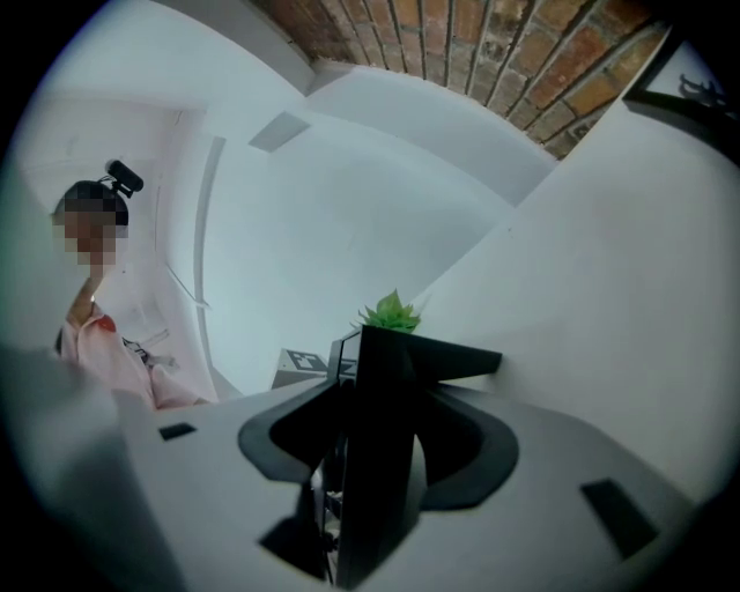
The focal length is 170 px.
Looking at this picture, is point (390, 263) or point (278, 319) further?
point (278, 319)

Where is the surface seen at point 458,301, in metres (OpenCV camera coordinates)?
(0.123, 0.012, 0.241)

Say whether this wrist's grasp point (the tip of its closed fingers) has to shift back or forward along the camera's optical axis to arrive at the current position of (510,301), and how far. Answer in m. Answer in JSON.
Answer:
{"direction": "forward", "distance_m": 0.026}

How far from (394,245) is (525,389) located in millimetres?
616

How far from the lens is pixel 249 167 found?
672mm

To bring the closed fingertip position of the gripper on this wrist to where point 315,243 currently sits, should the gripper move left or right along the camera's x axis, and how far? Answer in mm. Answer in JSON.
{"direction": "left", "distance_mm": 252}

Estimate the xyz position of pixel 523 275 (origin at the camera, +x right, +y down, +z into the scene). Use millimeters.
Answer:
(135, -15, 130)

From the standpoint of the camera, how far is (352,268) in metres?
0.721

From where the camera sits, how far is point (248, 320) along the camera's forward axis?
103.7cm

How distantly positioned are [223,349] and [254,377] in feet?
1.381

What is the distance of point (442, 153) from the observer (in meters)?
0.379

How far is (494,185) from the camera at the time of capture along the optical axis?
0.375 meters

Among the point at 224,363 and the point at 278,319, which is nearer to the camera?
the point at 278,319

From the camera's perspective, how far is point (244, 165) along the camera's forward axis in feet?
2.212

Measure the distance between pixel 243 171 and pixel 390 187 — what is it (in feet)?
2.649

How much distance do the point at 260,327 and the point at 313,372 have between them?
1075 mm

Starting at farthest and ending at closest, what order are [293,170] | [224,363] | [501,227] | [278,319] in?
[224,363] → [278,319] → [293,170] → [501,227]

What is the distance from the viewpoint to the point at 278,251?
2.592 ft

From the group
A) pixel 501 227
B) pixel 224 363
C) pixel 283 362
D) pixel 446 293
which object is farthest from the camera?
pixel 224 363

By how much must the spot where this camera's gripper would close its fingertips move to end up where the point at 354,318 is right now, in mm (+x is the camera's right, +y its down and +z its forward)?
(-85, 67, 691)

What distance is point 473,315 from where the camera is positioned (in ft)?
0.601

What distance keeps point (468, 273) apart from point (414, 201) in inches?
16.92

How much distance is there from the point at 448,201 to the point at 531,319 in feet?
1.878

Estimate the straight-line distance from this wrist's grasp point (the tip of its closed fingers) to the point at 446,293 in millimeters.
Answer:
250

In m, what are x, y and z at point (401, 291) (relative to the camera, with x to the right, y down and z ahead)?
(0.111, -0.003, 0.699)

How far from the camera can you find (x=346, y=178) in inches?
23.73

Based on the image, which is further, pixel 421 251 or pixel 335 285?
pixel 335 285
